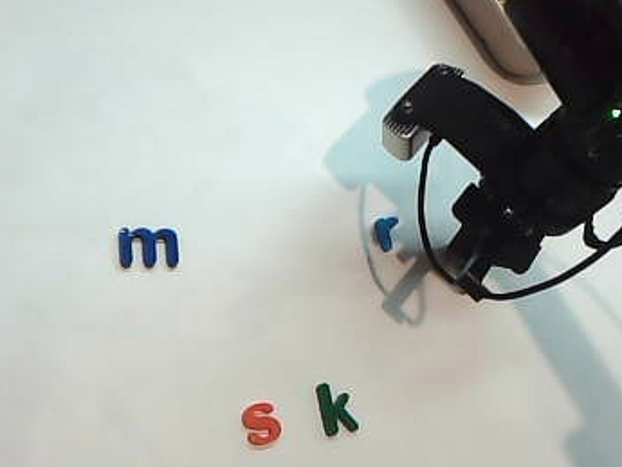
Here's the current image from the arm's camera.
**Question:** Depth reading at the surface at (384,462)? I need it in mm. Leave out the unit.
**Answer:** 497

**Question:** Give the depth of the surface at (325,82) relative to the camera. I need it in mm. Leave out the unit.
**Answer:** 591

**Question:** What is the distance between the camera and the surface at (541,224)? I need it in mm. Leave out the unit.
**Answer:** 466

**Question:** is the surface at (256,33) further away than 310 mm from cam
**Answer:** Yes

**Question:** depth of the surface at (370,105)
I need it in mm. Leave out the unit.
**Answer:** 597

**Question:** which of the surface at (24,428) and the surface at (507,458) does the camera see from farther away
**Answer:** surface at (507,458)

